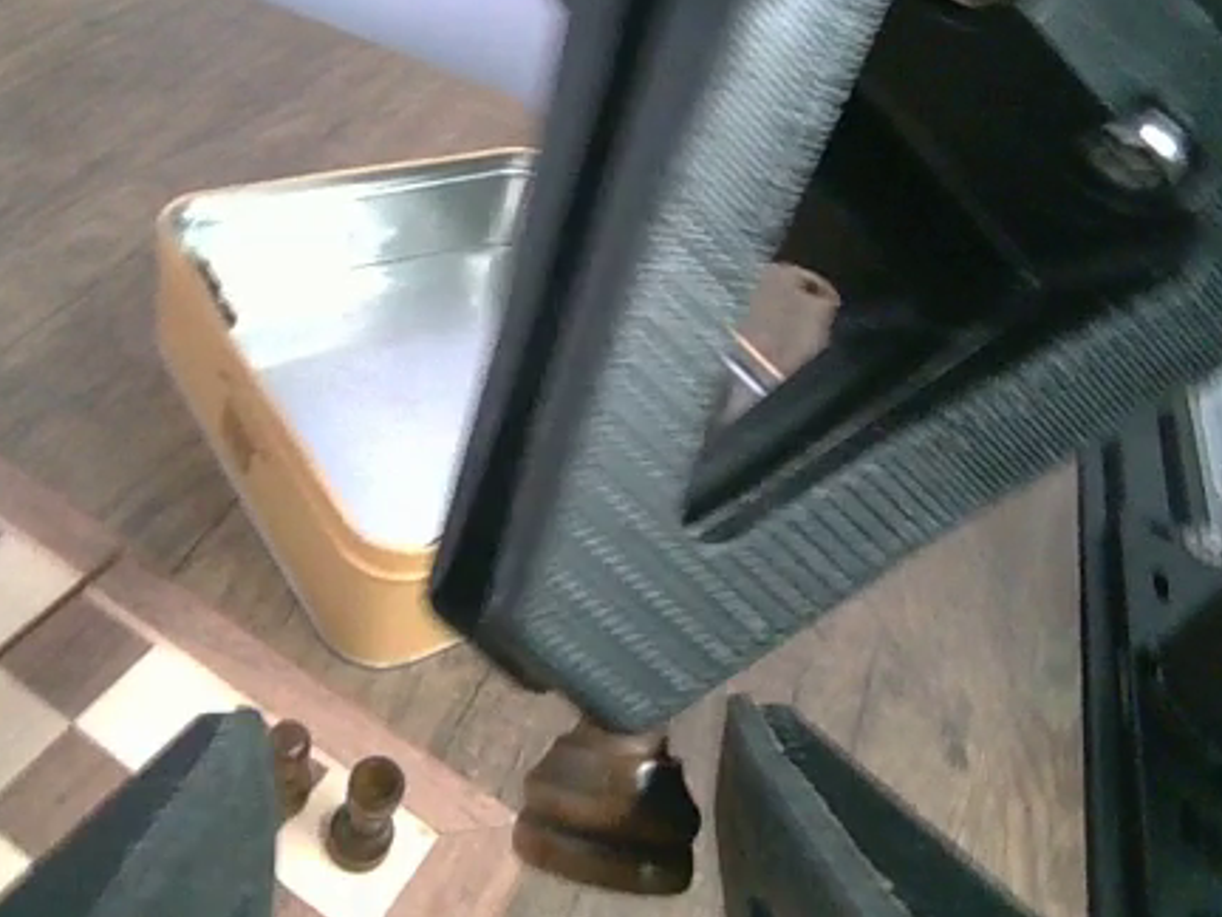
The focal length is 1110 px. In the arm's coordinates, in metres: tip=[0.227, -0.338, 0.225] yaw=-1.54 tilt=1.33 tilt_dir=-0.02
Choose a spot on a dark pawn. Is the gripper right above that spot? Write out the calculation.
Dark pawn: pixel (606, 822)
Where the gripper would land: (496, 775)
Gap right in the picture: about 0.008 m
Gap up in the picture: about -0.004 m
Picture right, in the arm's axes = (cos(yaw), sin(yaw)) = (cos(-1.54), sin(-1.54)) = (0.031, -1.000)
Picture up, in the arm's axes = (-sin(yaw), cos(yaw)) = (1.000, 0.031)
Move = gap right * picture right + gap up * picture up = 0.008 * (0.031, -1.000) + (-0.004) * (1.000, 0.031) = (-0.004, -0.008) m
Target = tip + move = (0.227, -0.338) + (-0.004, -0.008) = (0.223, -0.346) m
Length of the move = sqrt((-0.004)^2 + (-0.008)^2) = 0.009 m
Lined up (within 0.02 m)? 0.009 < 0.02, so yes
